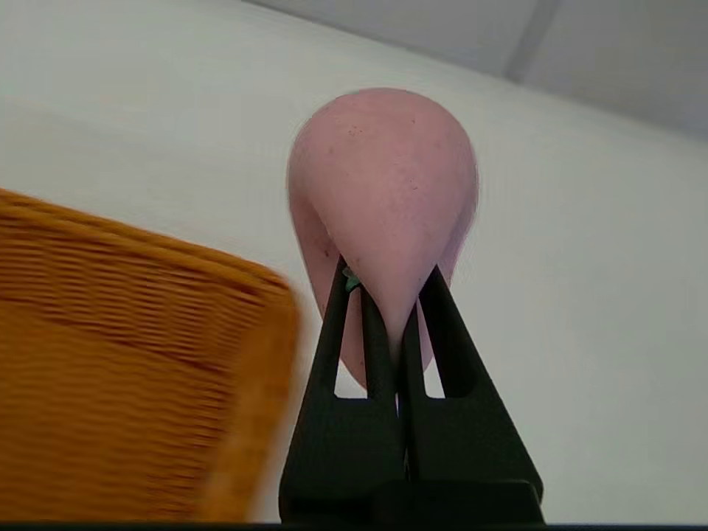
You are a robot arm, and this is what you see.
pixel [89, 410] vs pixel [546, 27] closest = Pixel [89, 410].
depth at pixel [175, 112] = 37 cm.
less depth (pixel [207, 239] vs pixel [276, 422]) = Pixel [276, 422].
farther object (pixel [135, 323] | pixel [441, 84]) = Pixel [441, 84].
